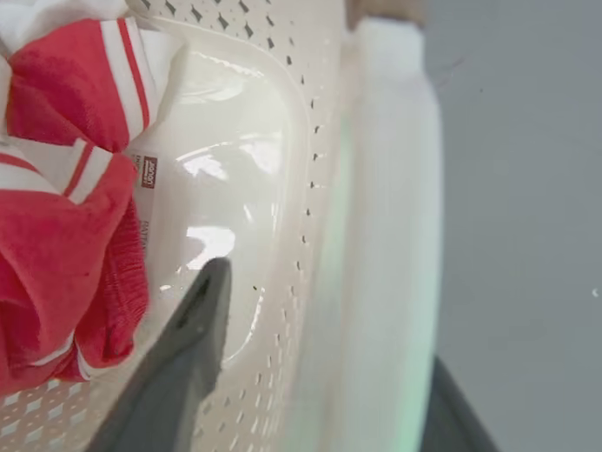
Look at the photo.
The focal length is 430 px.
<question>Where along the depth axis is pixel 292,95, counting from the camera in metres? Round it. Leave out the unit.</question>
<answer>0.23</answer>
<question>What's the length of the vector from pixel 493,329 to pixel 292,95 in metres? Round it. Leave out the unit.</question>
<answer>0.17</answer>
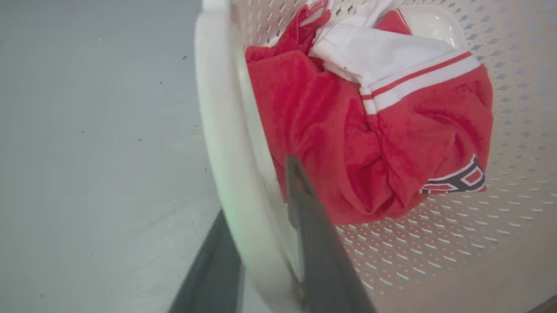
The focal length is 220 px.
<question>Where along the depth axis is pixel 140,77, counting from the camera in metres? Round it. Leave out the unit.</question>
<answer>0.23</answer>
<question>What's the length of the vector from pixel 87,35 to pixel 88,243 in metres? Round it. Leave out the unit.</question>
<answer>0.22</answer>
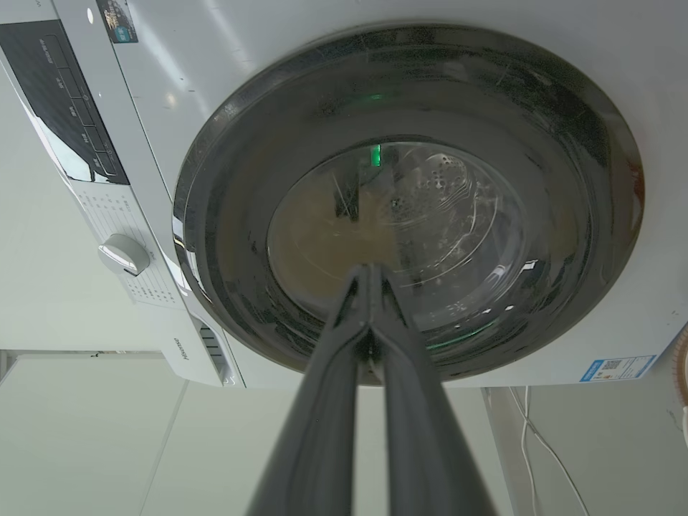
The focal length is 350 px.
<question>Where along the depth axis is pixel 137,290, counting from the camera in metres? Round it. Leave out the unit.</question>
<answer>0.49</answer>
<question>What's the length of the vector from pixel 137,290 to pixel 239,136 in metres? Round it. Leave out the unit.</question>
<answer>0.31</answer>
